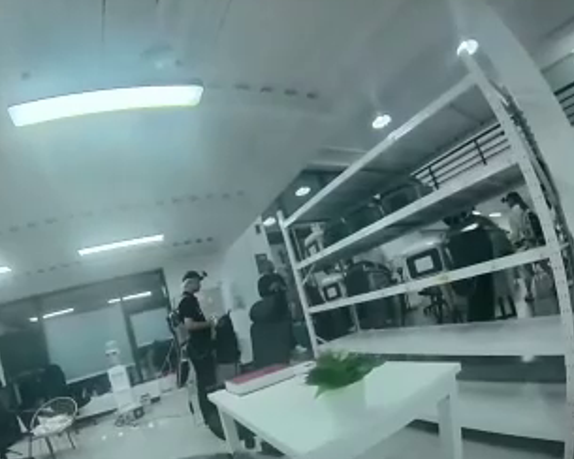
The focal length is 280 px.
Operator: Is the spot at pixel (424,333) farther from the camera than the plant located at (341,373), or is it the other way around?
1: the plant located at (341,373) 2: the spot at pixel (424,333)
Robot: 2
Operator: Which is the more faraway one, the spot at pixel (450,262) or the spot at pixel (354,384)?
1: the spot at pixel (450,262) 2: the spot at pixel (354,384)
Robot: 1
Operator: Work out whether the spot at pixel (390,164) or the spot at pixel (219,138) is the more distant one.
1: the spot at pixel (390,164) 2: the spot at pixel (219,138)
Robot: 2
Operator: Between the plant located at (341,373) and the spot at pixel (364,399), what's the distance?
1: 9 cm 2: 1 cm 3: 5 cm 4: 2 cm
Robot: 1
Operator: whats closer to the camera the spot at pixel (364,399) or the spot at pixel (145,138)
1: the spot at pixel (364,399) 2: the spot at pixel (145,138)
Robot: 1
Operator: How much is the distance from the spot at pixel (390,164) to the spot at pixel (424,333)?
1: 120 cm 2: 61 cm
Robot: 1
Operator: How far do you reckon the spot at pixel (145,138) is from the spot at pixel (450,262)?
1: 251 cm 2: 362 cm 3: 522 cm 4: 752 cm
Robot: 1
